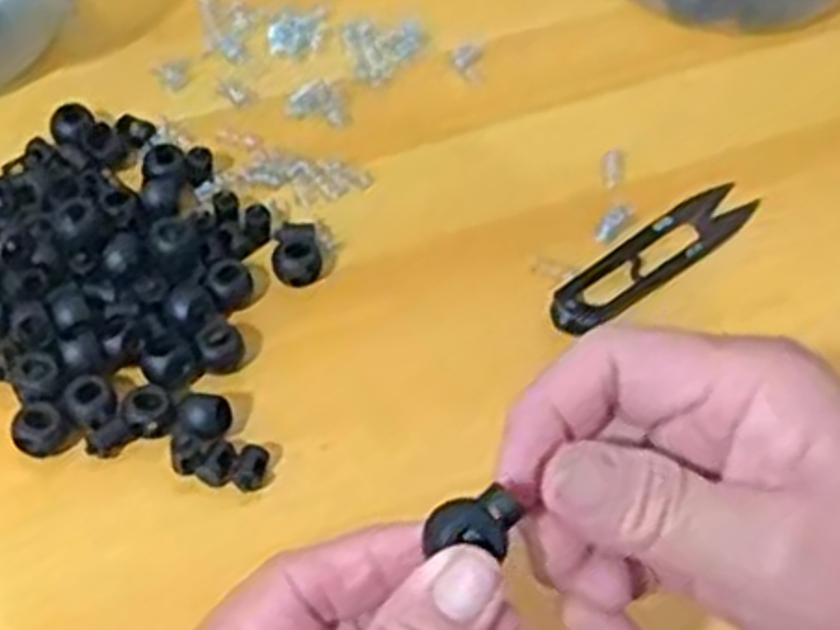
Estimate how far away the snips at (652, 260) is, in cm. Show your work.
Edges: (557, 332), (755, 200)
Physical span: about 8.4 cm
Span in pixels = sqrt((755 - 557)^2 + (332 - 200)^2) = 238 px
Focal length: about 1210 px
Distance = focal length * physical span / span in pixels = 1210 * 8.4 / 238 = 42.7 cm
